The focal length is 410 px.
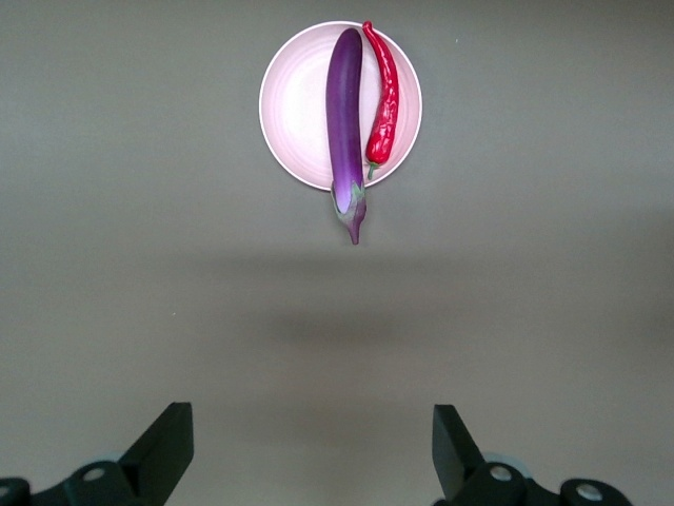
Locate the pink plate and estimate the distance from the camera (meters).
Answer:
[295,117], 0.512 meters

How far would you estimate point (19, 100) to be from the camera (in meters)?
0.517

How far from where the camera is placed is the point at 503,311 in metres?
0.555

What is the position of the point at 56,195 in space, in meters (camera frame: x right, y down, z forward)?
(-0.378, -0.082, 0.538)

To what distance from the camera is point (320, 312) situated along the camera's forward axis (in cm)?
56.0

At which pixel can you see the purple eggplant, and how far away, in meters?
[345,117], 0.470 meters

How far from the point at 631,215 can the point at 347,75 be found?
0.409 metres

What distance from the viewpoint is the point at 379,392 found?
1.898 feet

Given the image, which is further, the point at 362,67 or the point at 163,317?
the point at 163,317

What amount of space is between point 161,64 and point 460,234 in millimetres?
438

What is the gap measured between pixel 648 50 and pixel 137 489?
0.657 m

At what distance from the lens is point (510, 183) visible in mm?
526

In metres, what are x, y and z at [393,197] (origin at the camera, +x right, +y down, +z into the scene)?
(0.069, -0.078, 0.532)

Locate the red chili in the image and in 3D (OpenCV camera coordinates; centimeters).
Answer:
(384, 99), at (5.3, -18.7, 48.3)

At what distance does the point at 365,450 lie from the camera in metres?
0.595

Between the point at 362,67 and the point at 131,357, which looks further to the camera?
the point at 131,357

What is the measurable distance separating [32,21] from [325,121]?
381mm

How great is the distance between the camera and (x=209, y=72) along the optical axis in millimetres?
508

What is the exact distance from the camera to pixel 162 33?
501 mm

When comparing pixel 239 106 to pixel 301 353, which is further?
pixel 301 353
